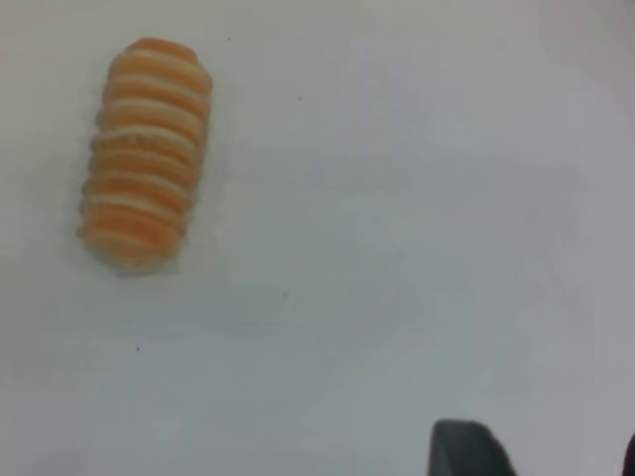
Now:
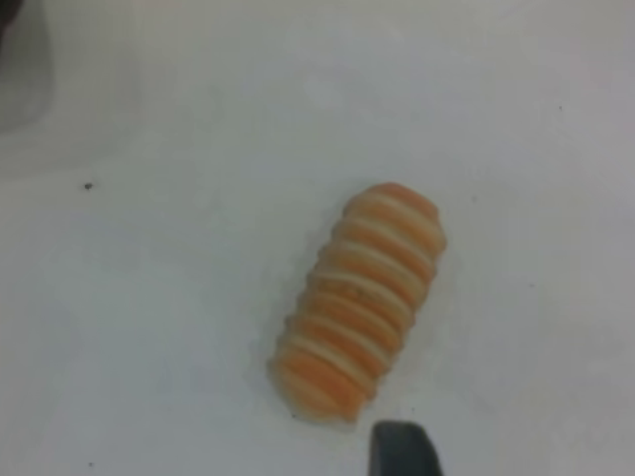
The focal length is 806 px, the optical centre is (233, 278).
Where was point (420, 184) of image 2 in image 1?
[177, 39]
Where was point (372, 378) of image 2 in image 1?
[178, 213]
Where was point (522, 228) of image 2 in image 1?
[278, 53]
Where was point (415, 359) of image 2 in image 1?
[216, 193]
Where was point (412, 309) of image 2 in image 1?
[195, 143]
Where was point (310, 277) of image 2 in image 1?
[94, 143]
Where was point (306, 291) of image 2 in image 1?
[94, 156]
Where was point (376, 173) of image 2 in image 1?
[134, 41]
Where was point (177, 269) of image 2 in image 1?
out of view
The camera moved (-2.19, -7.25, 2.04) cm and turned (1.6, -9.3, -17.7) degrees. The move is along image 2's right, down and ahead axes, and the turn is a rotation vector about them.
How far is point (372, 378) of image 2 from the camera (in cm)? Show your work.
In image 1: (178, 213)
Lens distortion: small
With the camera's turn undone = (178, 213) rotated by (-1.6, 9.3, 17.7) degrees = (326, 242)
Parallax in y = 242 - 378 = -136 px
Pixels from centre = 242 - 278 = -36 px
Depth = (focal length * move down - pixels from centre * move ahead) / parallax = (806 * (-7.25) - (-36) * 2.04) / (-136) = (-5843.5 - (-73.44)) / (-136) = -5770.06 / (-136) = 42.4 cm
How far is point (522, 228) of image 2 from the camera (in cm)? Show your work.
In image 1: (278, 53)
Lens distortion: small
With the camera's turn undone = (278, 53) rotated by (-1.6, 9.3, 17.7) degrees = (474, 116)
Parallax in y = 116 - 228 = -112 px
Pixels from centre = 116 - 278 = -162 px
Depth = (focal length * move down - pixels from centre * move ahead) / parallax = (806 * (-7.25) - (-162) * 2.04) / (-112) = (-5843.5 - (-330.48)) / (-112) = -5513.02 / (-112) = 49.2 cm
